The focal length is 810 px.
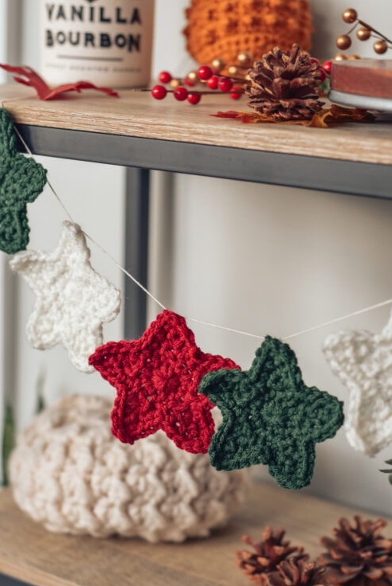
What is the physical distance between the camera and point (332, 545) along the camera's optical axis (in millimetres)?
757

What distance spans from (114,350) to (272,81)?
216 millimetres

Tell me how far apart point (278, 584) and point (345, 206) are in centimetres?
38

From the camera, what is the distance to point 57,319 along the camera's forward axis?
0.62m

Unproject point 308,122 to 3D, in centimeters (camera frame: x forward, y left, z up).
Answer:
(54, -8, 11)

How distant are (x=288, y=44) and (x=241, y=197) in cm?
19

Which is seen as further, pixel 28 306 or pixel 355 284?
pixel 28 306

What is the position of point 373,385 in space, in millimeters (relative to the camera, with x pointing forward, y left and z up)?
(490, -108, -56)

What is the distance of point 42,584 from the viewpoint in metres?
0.74

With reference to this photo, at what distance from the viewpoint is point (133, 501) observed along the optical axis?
2.52 feet

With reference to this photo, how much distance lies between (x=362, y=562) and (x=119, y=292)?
350mm

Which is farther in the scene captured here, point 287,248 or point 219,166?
point 287,248

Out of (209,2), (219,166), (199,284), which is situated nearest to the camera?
(219,166)

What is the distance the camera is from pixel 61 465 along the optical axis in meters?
0.79

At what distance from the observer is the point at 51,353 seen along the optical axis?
1064 millimetres

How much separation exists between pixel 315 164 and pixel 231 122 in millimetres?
82

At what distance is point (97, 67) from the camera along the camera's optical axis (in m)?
0.71

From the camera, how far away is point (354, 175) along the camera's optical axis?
18.8 inches

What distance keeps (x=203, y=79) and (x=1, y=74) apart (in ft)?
1.35

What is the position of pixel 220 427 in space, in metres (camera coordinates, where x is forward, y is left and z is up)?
(0.52, -0.02, -0.09)

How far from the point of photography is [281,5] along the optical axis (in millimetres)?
749

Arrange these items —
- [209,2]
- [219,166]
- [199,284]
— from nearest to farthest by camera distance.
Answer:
[219,166], [209,2], [199,284]
